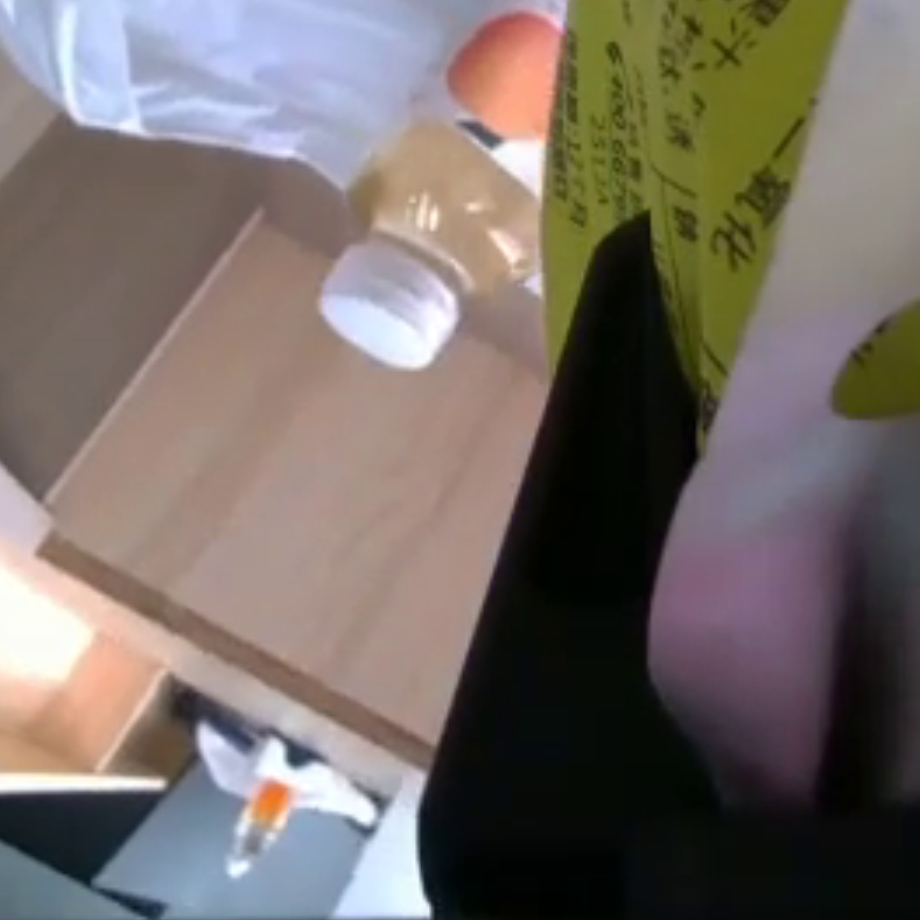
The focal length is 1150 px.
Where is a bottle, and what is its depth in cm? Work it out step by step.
Location: (449, 211)
Edge pixels: (337, 330), (498, 169)
Apparent span = sqrt((498 - 337)**2 + (330 - 169)**2) = 228 px
Real span ~ 6.9 cm
Distance from the camera = focal length * real span / apparent span = 1150 * 6.9 / 228 = 34.8 cm
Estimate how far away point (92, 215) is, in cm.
71.8
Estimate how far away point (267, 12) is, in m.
0.47
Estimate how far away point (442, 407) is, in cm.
75.6
